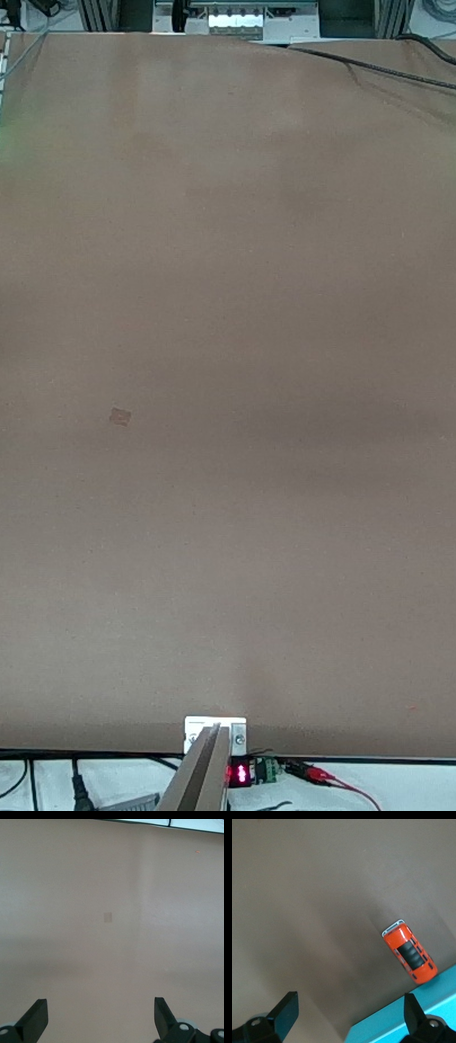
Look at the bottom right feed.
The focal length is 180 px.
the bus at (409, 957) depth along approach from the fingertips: 0.15 meters.
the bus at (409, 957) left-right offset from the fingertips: Right by 0.09 meters.
